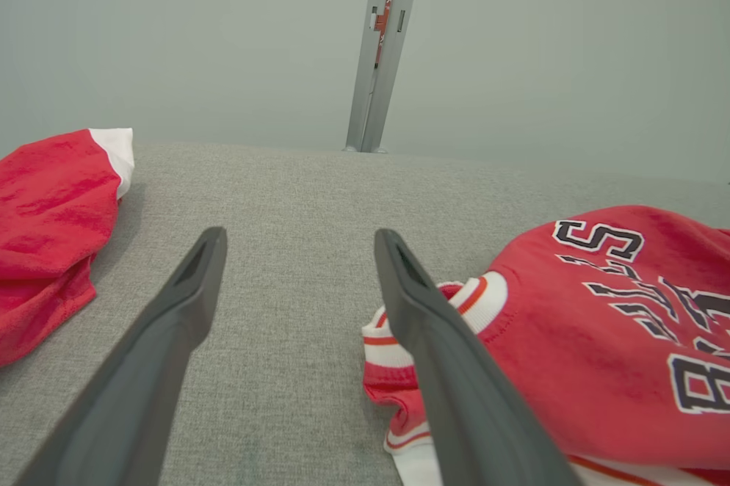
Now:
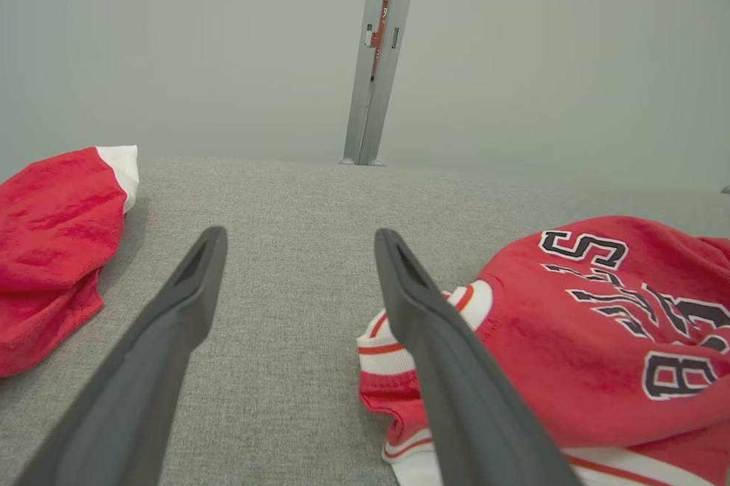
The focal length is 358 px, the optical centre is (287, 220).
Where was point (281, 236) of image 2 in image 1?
[282, 224]
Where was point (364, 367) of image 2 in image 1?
[369, 358]
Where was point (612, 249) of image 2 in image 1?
[628, 240]
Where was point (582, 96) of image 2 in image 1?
[591, 84]
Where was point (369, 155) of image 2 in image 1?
[372, 142]
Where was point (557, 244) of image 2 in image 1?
[571, 234]
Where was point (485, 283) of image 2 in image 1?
[498, 275]
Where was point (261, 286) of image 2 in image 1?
[262, 276]
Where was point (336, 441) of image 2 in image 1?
[340, 439]
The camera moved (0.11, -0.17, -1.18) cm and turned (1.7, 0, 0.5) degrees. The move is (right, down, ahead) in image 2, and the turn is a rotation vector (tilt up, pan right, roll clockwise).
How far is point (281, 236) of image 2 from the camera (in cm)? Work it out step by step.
In image 1: (282, 224)
Lens distortion: small
Without the rotation = (282, 224) rotated by (-1.7, 0, -0.5) degrees = (282, 235)
Parallax in x = 282 - 281 = 1 px, too small to triangulate
Depth ~ 29.7 cm
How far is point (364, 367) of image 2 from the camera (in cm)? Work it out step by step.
In image 1: (369, 358)
Lens distortion: small
Without the rotation = (369, 358) rotated by (-1.7, 0, -0.5) degrees = (371, 370)
Parallax in x = 371 - 364 = 7 px, too small to triangulate
Depth ~ 17.7 cm
